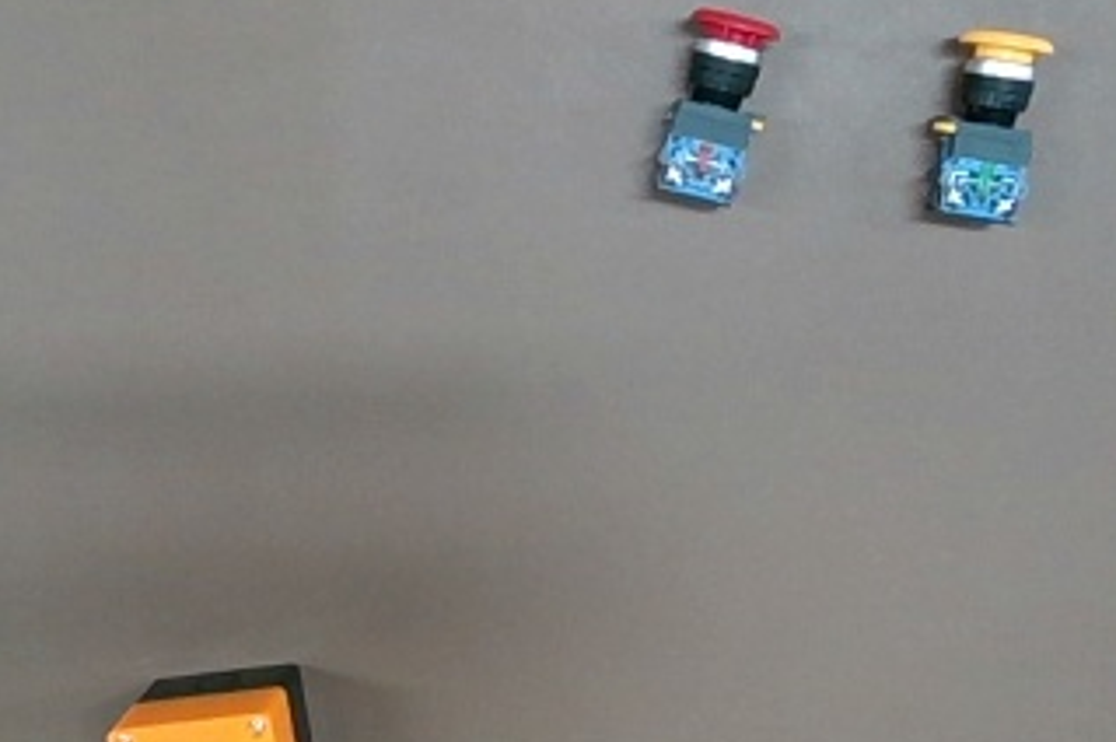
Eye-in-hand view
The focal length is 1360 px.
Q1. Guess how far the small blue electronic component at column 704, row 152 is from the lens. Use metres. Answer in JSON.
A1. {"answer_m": 0.564}

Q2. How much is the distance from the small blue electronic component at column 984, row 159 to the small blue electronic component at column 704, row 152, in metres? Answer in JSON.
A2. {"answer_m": 0.116}

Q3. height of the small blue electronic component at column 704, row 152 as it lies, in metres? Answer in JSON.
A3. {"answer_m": 0.028}

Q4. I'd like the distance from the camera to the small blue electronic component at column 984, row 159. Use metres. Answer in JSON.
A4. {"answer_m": 0.560}

